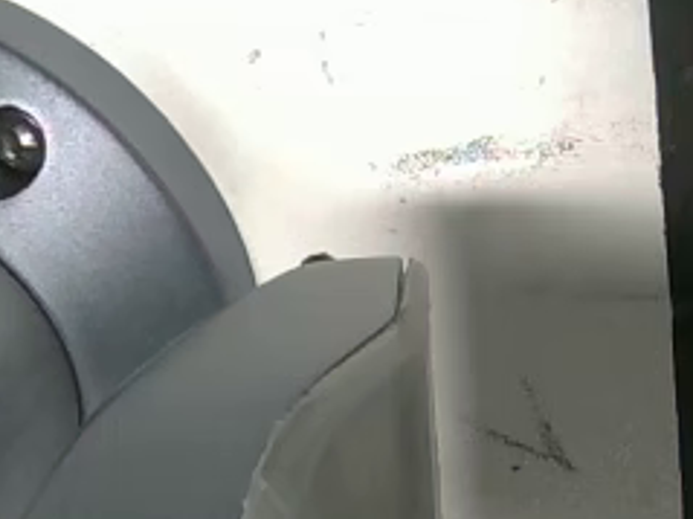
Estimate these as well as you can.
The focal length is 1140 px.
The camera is one hundred forty-four millimetres above the table.
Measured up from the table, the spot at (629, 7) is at zero millimetres.
